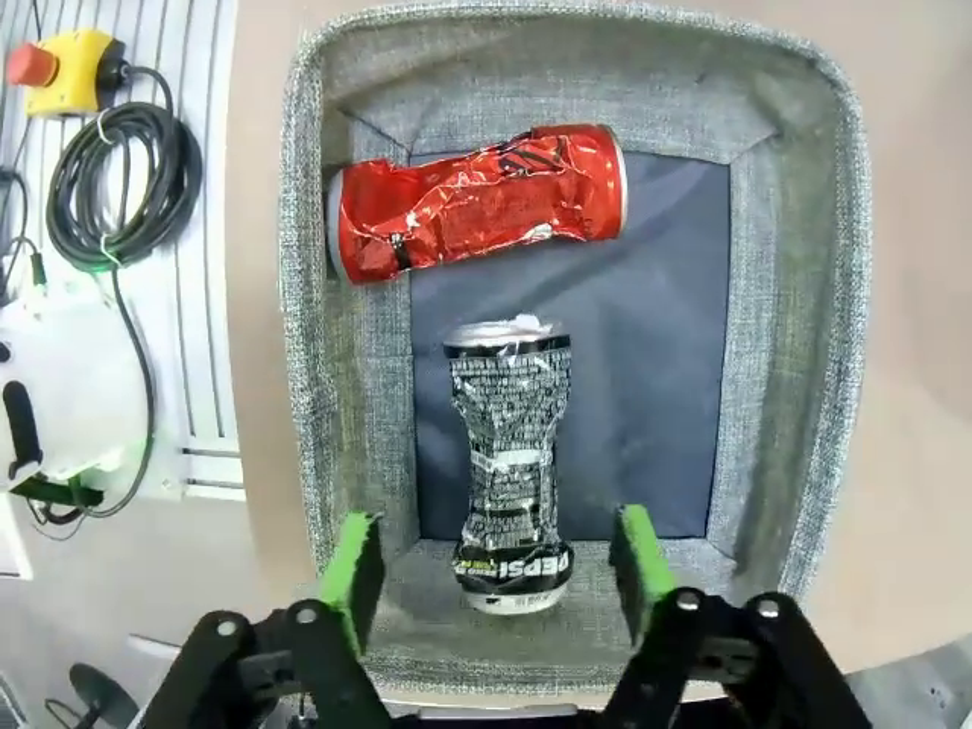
From the image, the width of the red can at 479,202 is estimated at four centimetres.
The basket at 342,304 is at a depth of twenty-five centimetres.
The scene depth at the red can at 479,202 is twenty-two centimetres.
The span of the red can at 479,202 along its longest direction is twelve centimetres.
The black can at 509,457 appears at a camera distance of twenty-three centimetres.
